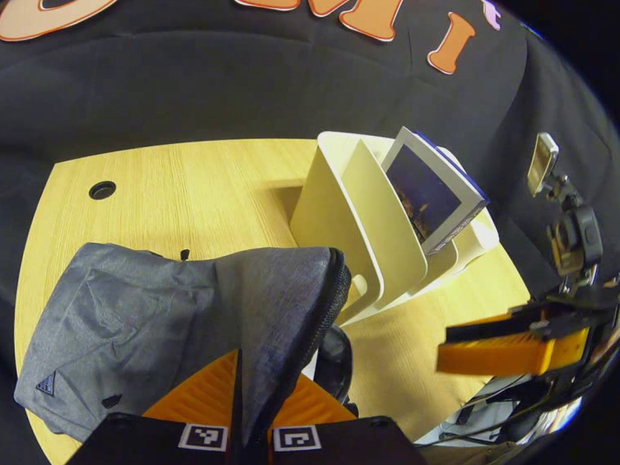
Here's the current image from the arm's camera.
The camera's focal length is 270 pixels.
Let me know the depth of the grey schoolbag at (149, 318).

Roughly 0.268 metres from the viewpoint.

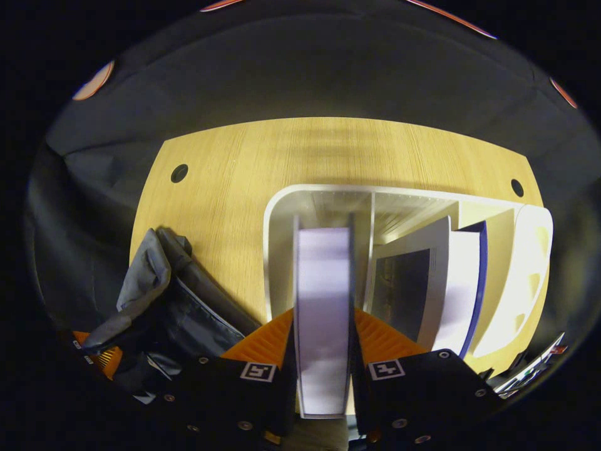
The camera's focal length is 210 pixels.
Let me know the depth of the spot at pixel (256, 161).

Roughly 0.386 metres from the viewpoint.

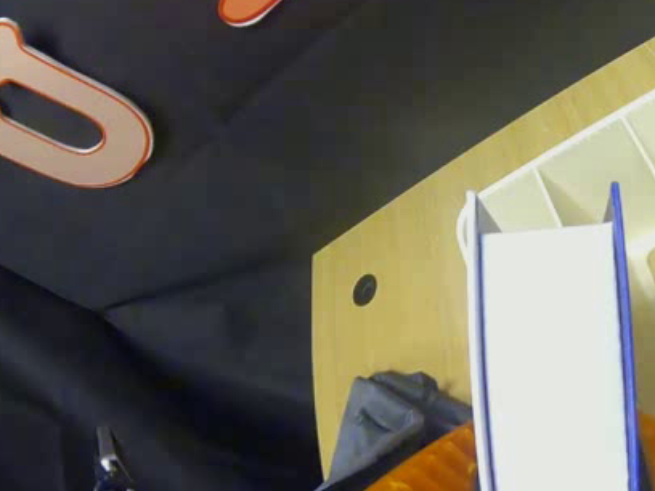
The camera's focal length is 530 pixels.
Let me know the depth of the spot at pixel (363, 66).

Roughly 0.552 metres from the viewpoint.

